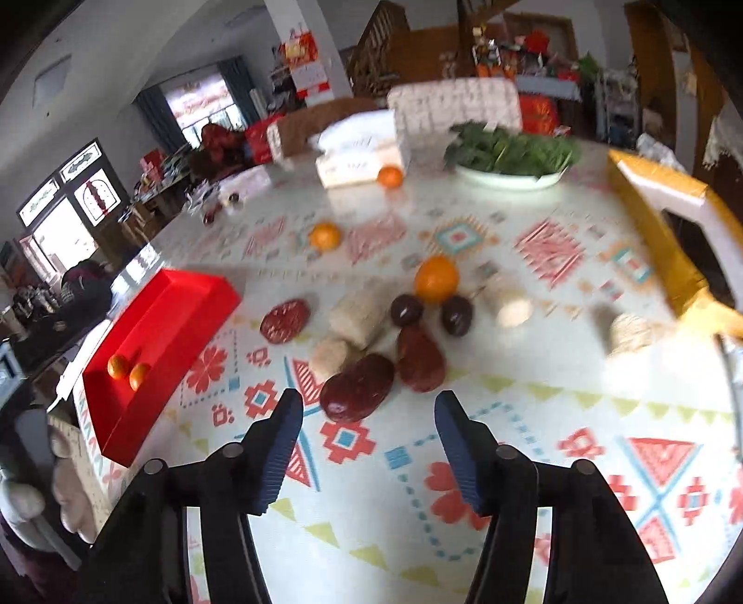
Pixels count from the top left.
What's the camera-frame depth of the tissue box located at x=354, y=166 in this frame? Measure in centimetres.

Depth: 39.7 cm.

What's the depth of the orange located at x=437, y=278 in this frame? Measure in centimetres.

Depth: 19.2 cm.

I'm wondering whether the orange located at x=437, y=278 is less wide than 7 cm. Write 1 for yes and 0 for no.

1

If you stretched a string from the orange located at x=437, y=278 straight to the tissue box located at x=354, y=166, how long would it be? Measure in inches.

11.9 in

